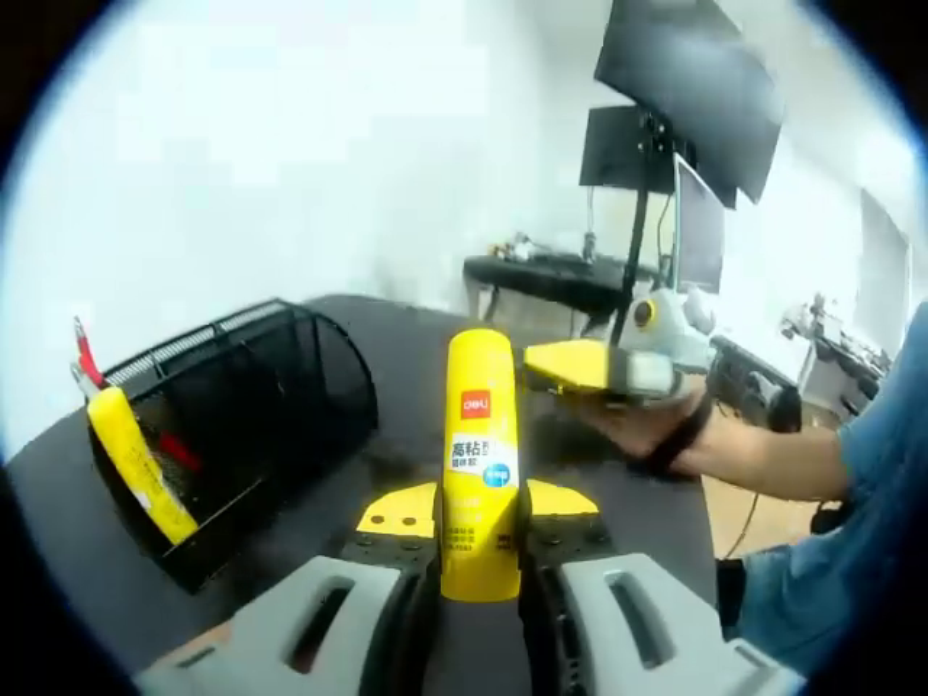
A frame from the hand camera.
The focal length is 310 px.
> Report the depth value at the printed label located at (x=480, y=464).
10.8 cm.
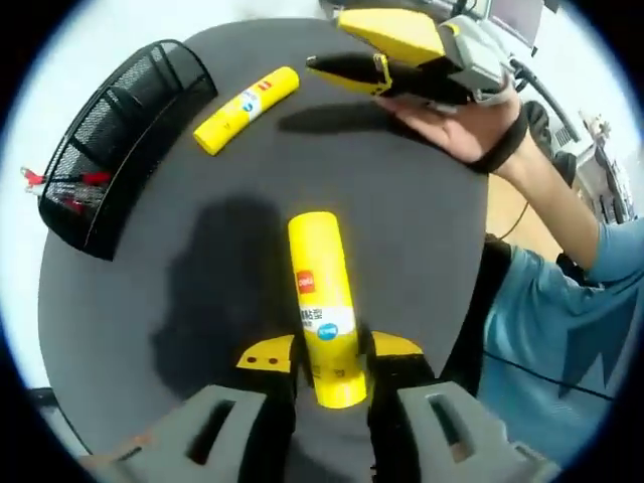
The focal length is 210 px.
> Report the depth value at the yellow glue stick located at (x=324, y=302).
10.8 cm.
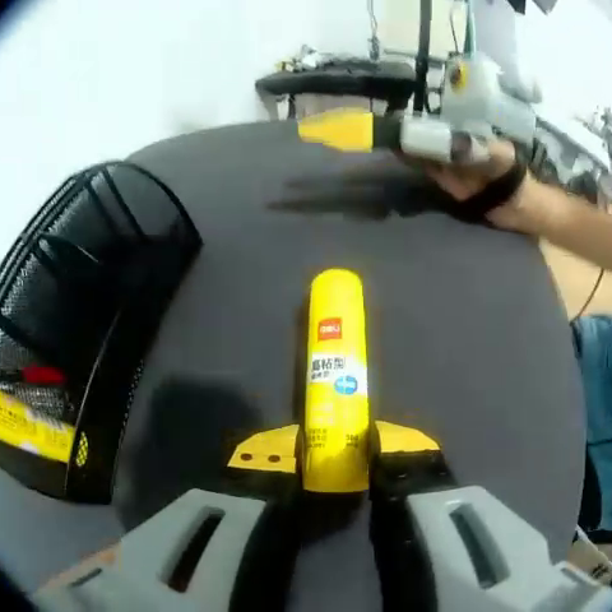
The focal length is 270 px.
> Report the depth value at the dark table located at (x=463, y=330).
15.5 cm.
